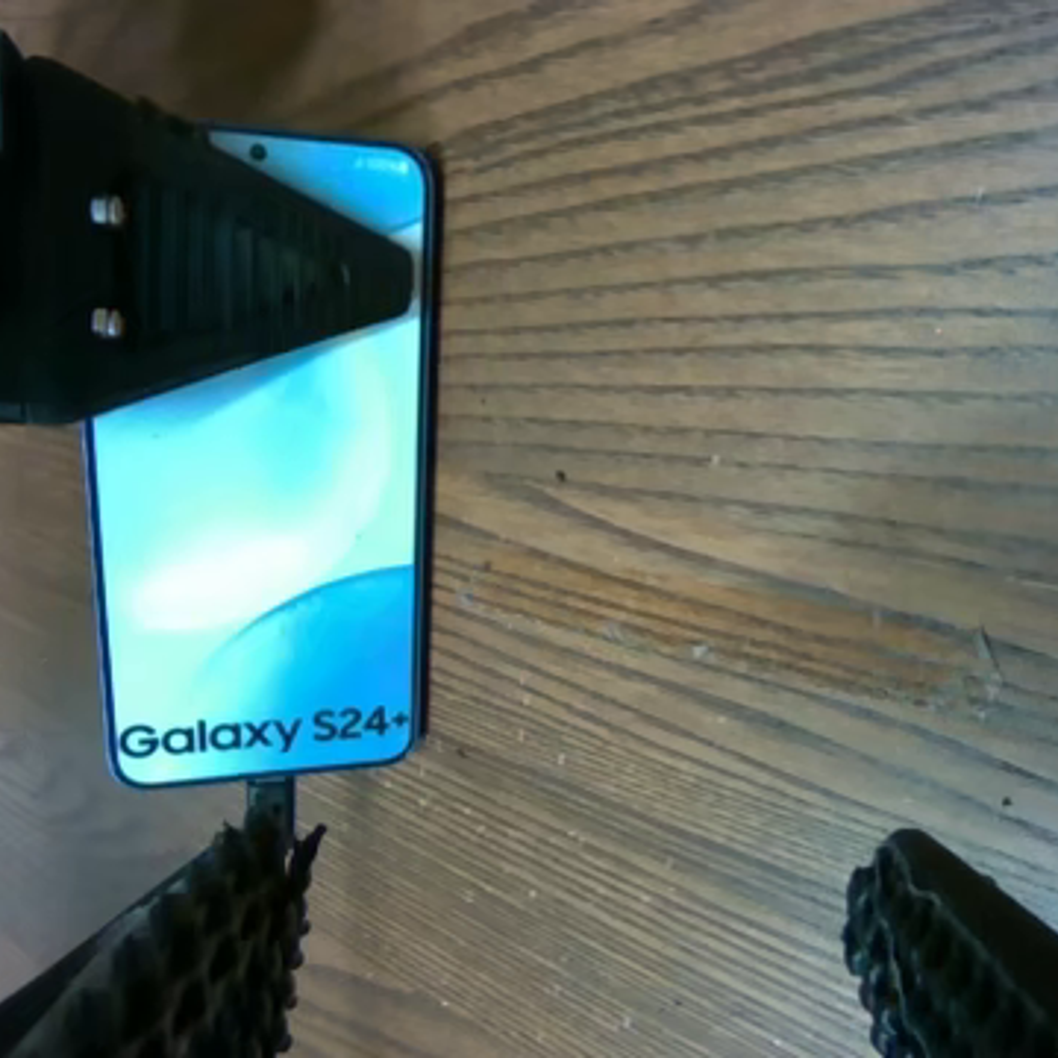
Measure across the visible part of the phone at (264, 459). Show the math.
Physical size ≈ 7.9 cm
Edges: (86, 455), (426, 463)
Size in pixels = √((426 − 86)² + (463 − 455)²) = 340 px
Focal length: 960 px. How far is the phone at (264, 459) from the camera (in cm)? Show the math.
Distance = focal length × physical size / size in pixels = 960 × 7.9 / 340 = 22.3 cm
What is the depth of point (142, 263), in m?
0.185
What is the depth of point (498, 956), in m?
0.264
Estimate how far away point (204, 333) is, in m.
0.195
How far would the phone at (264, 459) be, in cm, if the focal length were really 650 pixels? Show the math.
Distance = focal length × physical size / size in pixels = 650 × 7.9 / 340 = 15.1 cm
